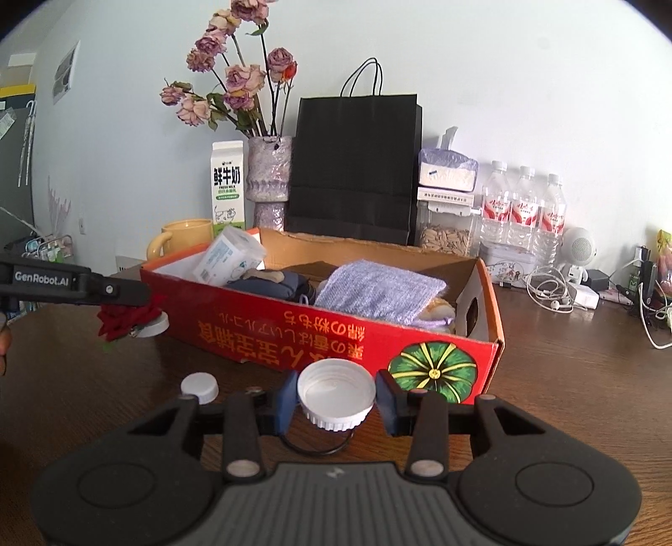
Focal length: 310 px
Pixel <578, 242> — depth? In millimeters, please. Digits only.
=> 478
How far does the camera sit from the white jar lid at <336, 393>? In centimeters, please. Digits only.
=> 12.3
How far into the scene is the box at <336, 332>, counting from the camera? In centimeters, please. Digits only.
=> 20.7
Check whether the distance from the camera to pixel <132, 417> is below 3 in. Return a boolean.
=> false
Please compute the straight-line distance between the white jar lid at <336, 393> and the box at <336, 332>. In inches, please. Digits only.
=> 3.4
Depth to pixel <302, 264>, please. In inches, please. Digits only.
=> 18.1
